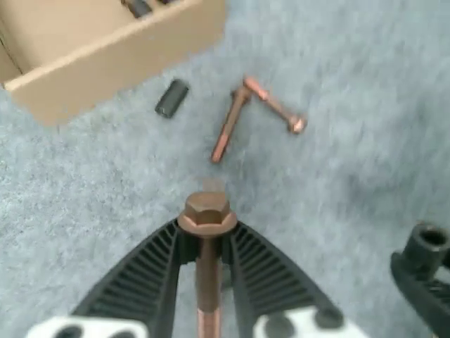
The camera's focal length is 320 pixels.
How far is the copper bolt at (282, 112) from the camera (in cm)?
31.1
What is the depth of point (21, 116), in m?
0.294
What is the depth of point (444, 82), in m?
0.324
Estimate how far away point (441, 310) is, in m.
0.142
